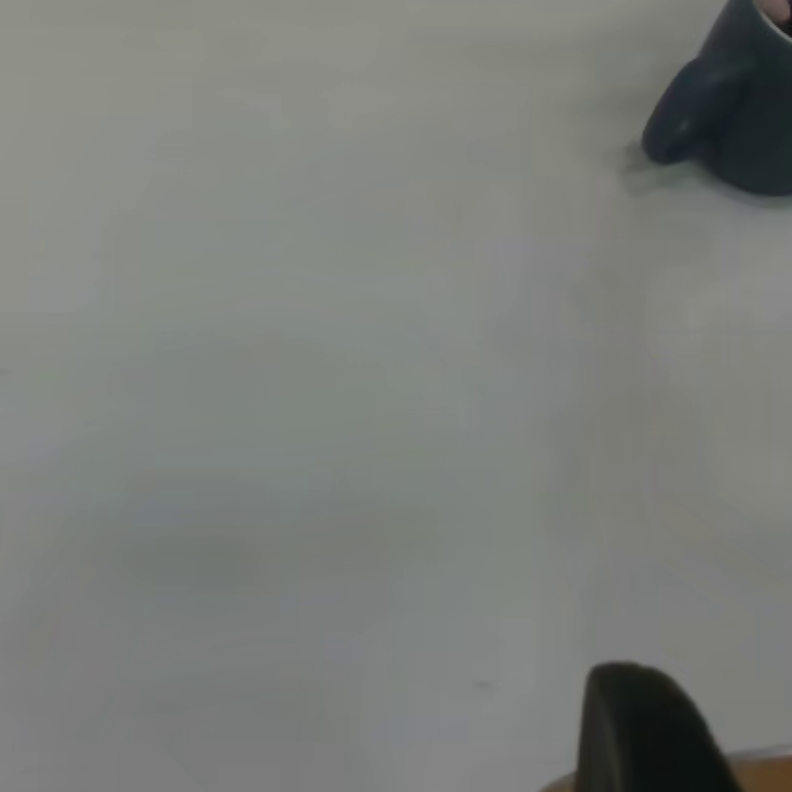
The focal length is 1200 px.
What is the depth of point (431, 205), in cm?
57.4
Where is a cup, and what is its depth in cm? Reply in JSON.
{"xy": [781, 107], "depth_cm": 52.6}
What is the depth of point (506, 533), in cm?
49.9
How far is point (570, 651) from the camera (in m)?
0.477
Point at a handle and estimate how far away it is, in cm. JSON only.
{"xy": [706, 87], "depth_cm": 52.5}
